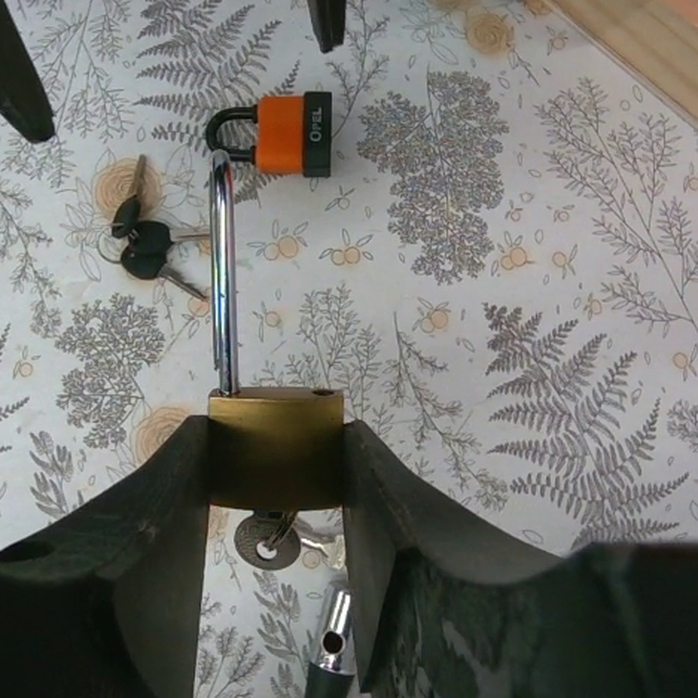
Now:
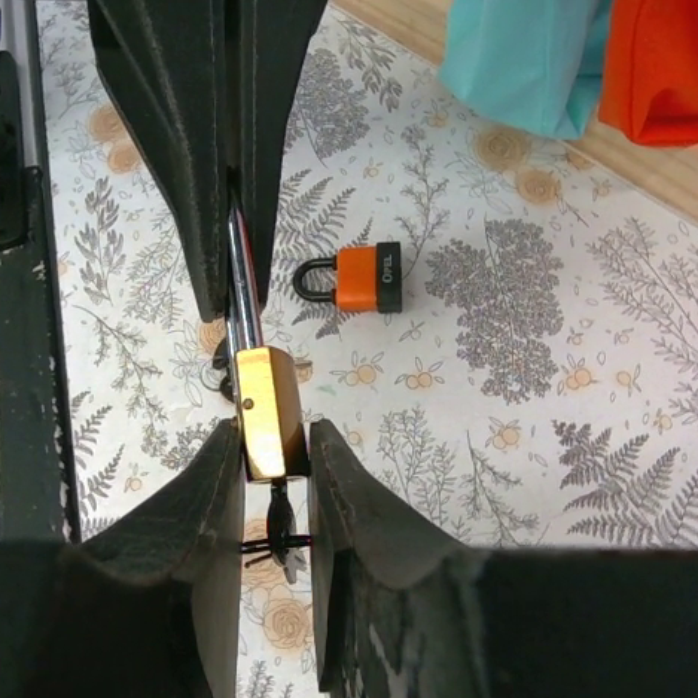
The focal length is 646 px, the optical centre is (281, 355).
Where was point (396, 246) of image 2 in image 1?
[327, 97]
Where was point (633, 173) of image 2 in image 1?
[593, 23]
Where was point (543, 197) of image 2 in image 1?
[494, 46]
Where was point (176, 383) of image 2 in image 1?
[69, 253]
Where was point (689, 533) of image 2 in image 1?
[605, 420]
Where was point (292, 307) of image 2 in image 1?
[204, 165]
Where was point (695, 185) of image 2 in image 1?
[660, 43]
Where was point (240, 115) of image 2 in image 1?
moved
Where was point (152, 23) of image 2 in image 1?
moved
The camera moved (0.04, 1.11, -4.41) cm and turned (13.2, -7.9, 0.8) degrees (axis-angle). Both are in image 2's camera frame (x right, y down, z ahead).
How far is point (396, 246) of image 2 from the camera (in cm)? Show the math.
In image 1: (327, 97)
Lens distortion: small
Corrected for the turn = (327, 97) rotated by (-13.2, 7.9, -0.8) degrees = (410, 254)
Disparity in x = 410 - 396 = 14 px
Pixels from centre = 410 - 281 = 129 px
Depth = (focal length · move right - pixels from centre · move ahead) / disparity = (646 · 0.04 - 129 · (-4.41)) / 14 = (25.84 - (-568.89)) / 14 = 594.73 / 14 = 42.5 cm
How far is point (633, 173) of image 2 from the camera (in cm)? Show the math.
In image 1: (593, 23)
Lens distortion: small
Corrected for the turn = (593, 23) rotated by (-13.2, 7.9, -0.8) degrees = (673, 172)
Disparity in x = 673 - 633 = 40 px
Pixels from centre = 673 - 281 = 392 px
Depth = (focal length · move right - pixels from centre · move ahead) / disparity = (646 · 0.04 - 392 · (-4.41)) / 40 = (25.84 - (-1728.72)) / 40 = 1754.56 / 40 = 43.9 cm
